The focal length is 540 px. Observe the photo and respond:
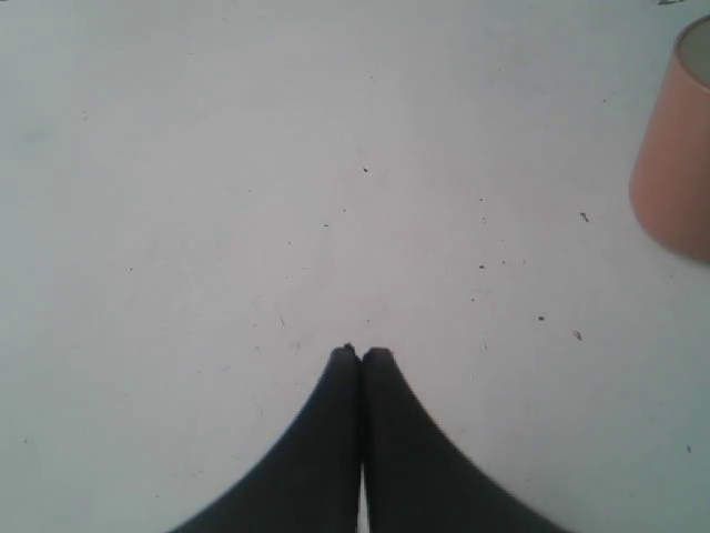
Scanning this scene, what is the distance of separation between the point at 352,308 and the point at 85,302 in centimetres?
14.7

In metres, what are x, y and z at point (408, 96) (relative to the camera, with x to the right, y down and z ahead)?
(0.040, -0.105, 0.394)

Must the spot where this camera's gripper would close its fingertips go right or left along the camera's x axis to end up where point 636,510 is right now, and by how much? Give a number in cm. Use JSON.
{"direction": "right", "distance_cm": 9.6}

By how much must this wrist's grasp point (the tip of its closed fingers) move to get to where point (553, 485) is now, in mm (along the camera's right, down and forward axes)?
(70, 56, 78)

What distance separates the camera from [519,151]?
332 mm

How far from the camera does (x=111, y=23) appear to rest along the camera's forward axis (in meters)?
0.584

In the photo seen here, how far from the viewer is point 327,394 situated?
9.3 cm

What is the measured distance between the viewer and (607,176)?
0.305m

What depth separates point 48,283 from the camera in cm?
31.1

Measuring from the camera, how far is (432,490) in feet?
0.221

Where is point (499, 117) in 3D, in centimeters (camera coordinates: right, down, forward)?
(9.6, -8.2, 36.0)

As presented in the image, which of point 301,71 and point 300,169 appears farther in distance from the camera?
point 301,71

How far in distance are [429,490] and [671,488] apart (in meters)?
0.170

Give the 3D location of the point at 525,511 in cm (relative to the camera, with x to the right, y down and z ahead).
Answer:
(2.0, 3.1, 6.4)

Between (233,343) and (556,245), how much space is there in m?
0.166

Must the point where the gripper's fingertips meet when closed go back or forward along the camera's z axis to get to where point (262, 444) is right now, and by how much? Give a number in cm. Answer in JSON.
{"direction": "forward", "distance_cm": 10.7}

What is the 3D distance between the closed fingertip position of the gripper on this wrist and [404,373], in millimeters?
124

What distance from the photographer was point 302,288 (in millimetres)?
280

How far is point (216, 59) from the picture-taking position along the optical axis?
1.588 ft

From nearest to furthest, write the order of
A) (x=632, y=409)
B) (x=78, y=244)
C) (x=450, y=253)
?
(x=632, y=409), (x=450, y=253), (x=78, y=244)

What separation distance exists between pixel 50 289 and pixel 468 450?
240 millimetres

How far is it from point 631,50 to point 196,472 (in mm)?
387

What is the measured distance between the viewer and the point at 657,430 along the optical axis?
0.206 meters

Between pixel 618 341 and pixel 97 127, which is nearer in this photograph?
pixel 618 341

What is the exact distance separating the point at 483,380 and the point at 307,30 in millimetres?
379

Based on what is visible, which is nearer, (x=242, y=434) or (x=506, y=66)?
(x=242, y=434)

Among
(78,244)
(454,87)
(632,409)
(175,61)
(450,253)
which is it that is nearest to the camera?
(632,409)
